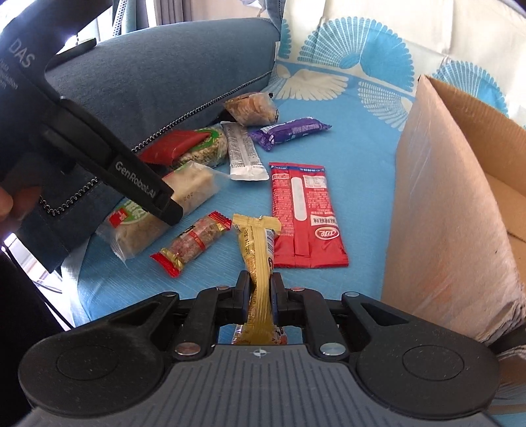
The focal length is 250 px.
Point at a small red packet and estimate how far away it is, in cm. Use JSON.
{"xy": [309, 240], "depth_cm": 20.4}
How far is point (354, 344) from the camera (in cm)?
6.9
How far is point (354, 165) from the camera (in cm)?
29.4
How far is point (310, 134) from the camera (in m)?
0.34
